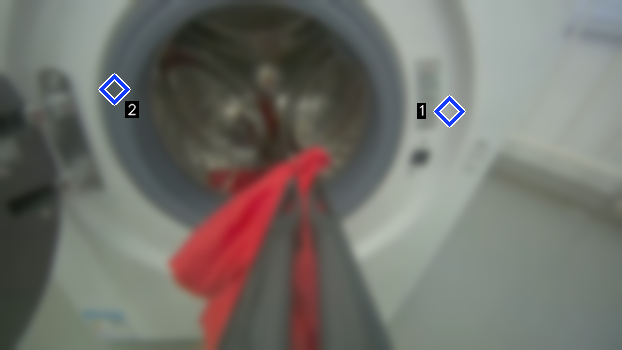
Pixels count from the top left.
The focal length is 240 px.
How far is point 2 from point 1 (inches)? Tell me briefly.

The segment joining point 2 and point 1 has a length of 14.5 inches.

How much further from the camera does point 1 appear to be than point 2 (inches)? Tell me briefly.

Along the optical axis, point 1 is offset behind point 2 by 2.0 inches.

